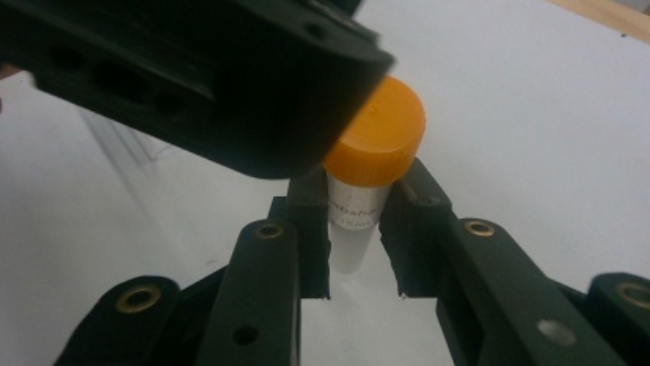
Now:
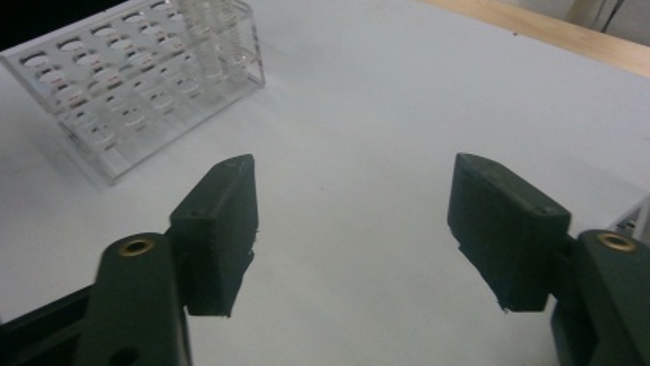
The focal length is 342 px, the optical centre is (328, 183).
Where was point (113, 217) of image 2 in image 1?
[153, 198]
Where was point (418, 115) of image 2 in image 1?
[509, 121]
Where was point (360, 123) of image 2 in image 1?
[440, 122]
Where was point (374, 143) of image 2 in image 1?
[457, 149]
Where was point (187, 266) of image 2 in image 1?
on the gripper
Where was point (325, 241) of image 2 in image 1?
hidden
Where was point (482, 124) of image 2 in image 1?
[586, 142]
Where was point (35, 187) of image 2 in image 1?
[69, 151]
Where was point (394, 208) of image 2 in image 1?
hidden
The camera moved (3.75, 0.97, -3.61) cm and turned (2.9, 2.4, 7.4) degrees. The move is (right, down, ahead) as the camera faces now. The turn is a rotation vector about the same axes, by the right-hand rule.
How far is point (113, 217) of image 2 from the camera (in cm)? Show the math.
In image 1: (153, 198)
Lens distortion: small
Without the rotation = (153, 198) rotated by (-2.9, -2.4, -7.4) degrees = (138, 240)
Shift in x = 138 - 113 = 25 px
Pixels from centre = 138 - 328 = -190 px
Depth = (focal length * move right - pixels from centre * move ahead) / shift = (342 * 3.75 - (-190) * (-3.61)) / 25 = (1282.5 - 685.9) / 25 = 596.6 / 25 = 23.9 cm
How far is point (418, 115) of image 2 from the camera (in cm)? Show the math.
In image 1: (509, 121)
Lens distortion: small
Without the rotation = (509, 121) rotated by (-2.9, -2.4, -7.4) degrees = (481, 119)
Shift in x = 481 - 418 = 63 px
Pixels from centre = 481 - 328 = 153 px
Depth = (focal length * move right - pixels from centre * move ahead) / shift = (342 * 3.75 - 153 * (-3.61)) / 63 = (1282.5 - (-552.33)) / 63 = 1834.83 / 63 = 29.1 cm
